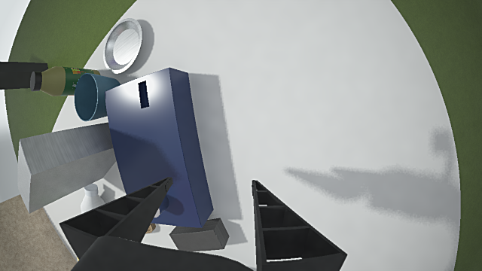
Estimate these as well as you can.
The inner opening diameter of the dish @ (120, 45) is 8.5 centimetres.
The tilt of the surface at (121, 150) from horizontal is 0°.
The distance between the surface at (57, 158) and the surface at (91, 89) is 16.2 centimetres.
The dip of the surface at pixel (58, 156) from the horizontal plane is 90°.
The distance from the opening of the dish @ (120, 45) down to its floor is 1.1 centimetres.
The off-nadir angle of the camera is 14°.
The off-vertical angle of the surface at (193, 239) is 90°.
